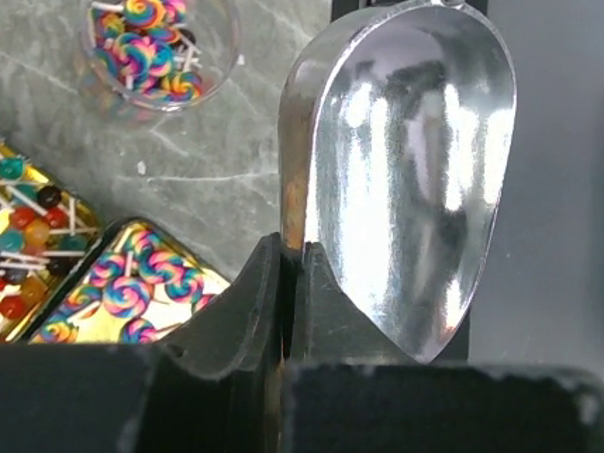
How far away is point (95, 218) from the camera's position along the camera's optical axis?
34.5 centimetres

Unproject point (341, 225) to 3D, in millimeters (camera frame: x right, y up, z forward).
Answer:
(10, 0, 146)

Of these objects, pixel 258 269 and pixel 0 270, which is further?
pixel 0 270

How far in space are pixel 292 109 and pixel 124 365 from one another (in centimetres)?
9.0

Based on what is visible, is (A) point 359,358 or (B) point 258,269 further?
(B) point 258,269

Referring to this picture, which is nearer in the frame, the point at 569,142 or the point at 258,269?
the point at 258,269

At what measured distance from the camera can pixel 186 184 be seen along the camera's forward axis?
38.6 cm

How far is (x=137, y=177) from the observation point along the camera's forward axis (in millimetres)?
372

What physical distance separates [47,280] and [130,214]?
0.066 metres

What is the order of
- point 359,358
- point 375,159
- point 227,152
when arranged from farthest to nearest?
point 227,152
point 375,159
point 359,358

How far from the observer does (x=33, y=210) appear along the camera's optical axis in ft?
1.088

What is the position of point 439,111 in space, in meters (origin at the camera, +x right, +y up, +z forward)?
(0.036, 0.030, 0.140)

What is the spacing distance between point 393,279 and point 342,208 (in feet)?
0.081

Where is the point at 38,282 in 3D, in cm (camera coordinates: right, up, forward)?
(-15.7, -3.3, 33.6)

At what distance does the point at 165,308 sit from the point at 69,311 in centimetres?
5.8

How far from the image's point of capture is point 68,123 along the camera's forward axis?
1.158ft

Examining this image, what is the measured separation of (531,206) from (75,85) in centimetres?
41.0

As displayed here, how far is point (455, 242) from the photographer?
0.150 metres

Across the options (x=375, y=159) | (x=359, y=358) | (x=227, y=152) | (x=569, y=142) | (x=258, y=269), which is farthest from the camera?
(x=569, y=142)

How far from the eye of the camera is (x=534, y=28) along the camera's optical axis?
0.519 meters

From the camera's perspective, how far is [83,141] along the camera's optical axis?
357 millimetres

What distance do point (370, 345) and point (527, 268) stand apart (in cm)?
48.4

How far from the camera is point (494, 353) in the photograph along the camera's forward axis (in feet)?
1.658
